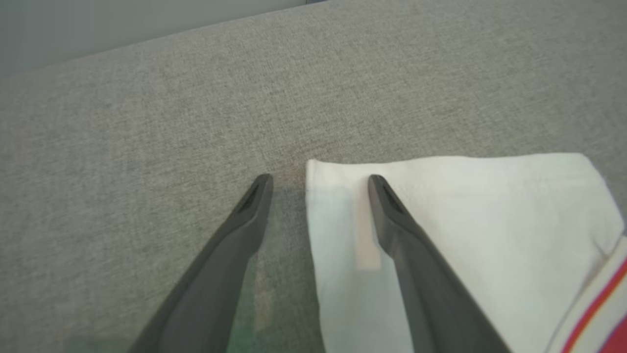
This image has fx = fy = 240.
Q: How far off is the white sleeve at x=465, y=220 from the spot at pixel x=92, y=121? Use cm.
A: ~17.0 cm
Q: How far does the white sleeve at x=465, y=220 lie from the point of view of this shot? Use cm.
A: Somewhere near 9.6 cm.
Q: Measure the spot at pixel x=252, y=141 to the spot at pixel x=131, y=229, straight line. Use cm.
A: Roughly 5.9 cm.
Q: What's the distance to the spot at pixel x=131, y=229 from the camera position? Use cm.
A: Looks like 9.0 cm.
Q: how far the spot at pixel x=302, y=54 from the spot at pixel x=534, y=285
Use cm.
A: About 14.4 cm.
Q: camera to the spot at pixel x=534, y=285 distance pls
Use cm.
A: Close to 8.9 cm.
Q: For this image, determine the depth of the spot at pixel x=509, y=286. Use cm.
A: 8.8 cm from the camera.
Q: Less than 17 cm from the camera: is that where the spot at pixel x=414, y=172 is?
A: yes
